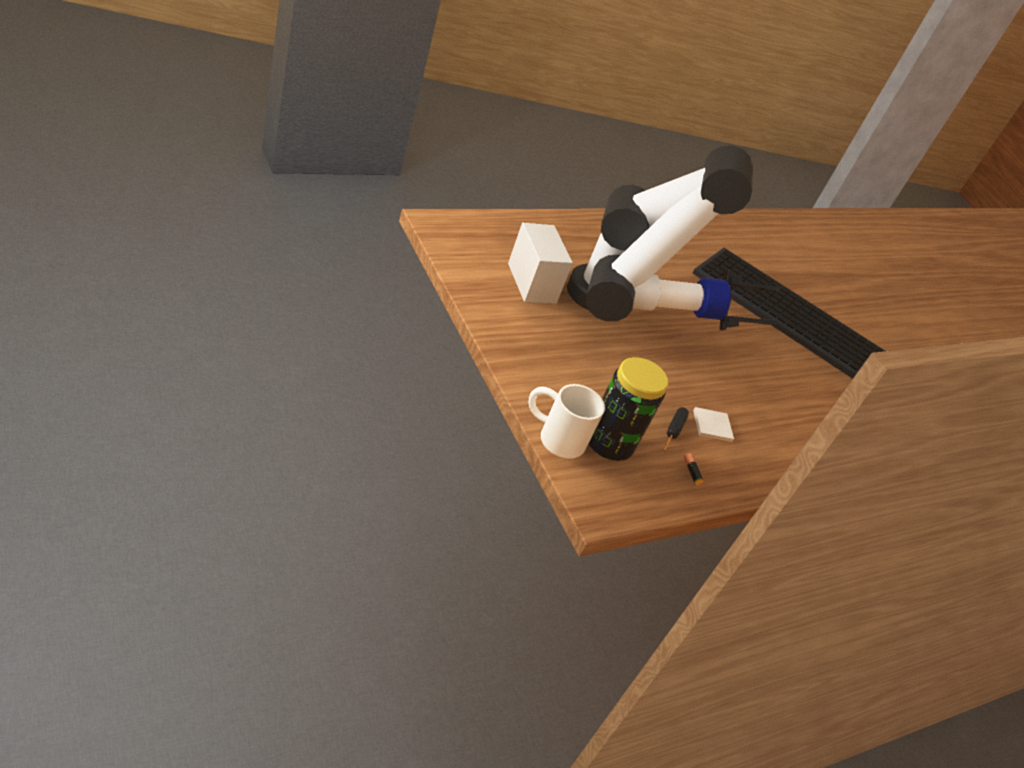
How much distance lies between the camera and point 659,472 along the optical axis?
1354mm

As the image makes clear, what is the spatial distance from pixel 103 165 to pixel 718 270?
75.46 inches

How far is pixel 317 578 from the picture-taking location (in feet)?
6.39

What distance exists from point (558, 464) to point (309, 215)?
180.8cm

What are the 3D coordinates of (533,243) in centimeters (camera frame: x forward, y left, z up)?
(153.3, -3.5, 23.1)

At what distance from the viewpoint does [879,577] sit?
1.16m

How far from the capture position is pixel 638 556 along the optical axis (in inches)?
88.22

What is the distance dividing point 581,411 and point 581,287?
12.29 inches

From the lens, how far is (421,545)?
6.834 feet

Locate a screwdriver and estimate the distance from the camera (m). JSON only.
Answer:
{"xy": [677, 424], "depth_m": 1.415}

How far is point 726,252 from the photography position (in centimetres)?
183.9

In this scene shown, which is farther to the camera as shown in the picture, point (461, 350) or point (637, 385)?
point (461, 350)

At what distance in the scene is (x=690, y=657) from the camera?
1089 mm

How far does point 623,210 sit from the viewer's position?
57.86 inches

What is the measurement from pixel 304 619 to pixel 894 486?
1.27 meters

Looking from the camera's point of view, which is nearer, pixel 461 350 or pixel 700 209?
pixel 700 209

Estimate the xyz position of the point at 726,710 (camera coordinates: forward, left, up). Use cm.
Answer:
(132.2, -30.5, -46.4)

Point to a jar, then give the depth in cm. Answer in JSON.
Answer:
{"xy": [628, 408], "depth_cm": 127.0}

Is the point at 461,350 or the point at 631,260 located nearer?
the point at 631,260
